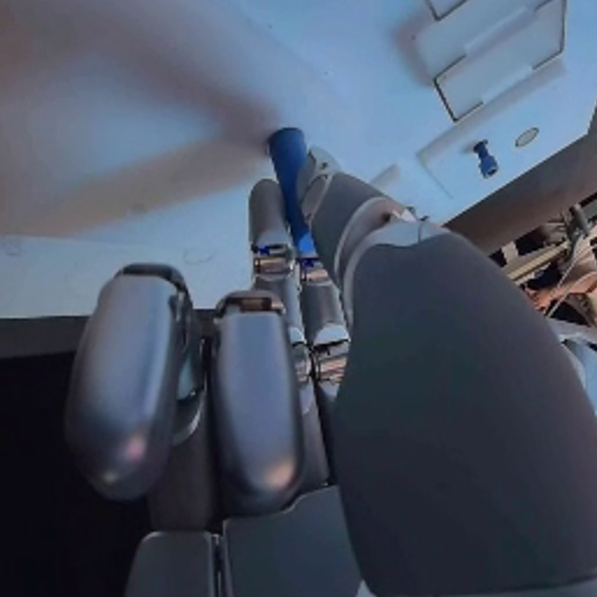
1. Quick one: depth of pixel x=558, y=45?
0.09m
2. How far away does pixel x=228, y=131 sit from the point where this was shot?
0.13m
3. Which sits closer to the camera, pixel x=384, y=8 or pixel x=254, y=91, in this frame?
Pixel x=384, y=8
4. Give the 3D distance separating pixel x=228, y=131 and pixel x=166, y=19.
0.05m
